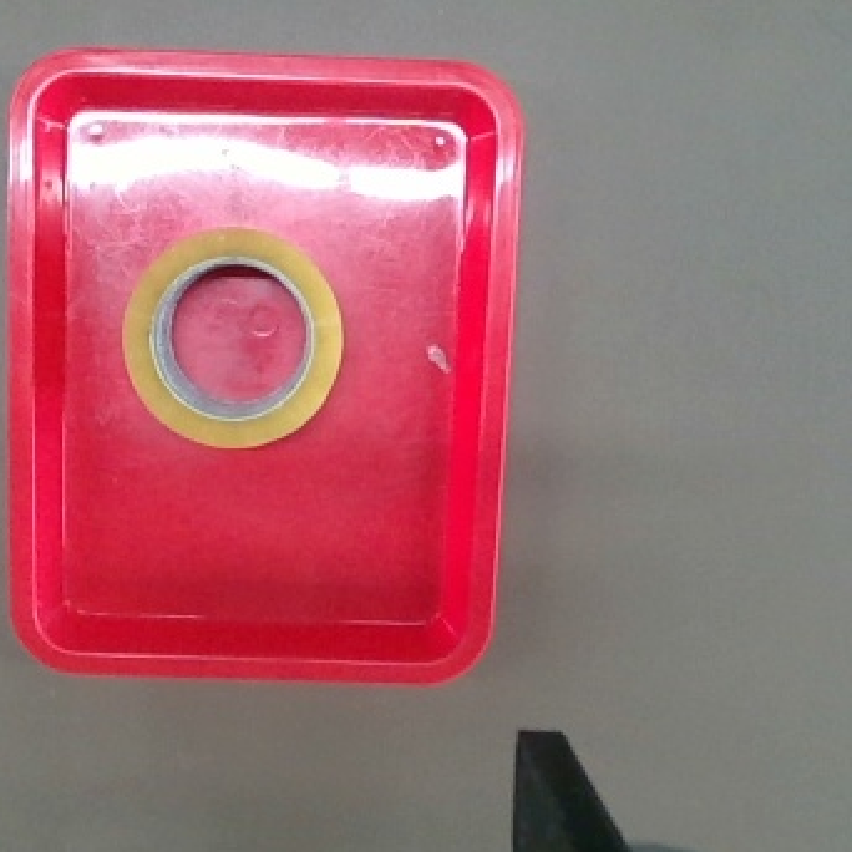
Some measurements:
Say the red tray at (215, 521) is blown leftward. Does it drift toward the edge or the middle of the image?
The edge.
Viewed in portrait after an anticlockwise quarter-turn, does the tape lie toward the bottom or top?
Bottom.
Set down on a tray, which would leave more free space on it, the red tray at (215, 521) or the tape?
The tape.
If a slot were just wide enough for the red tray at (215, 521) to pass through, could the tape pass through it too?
Yes.
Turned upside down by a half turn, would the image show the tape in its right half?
Yes.
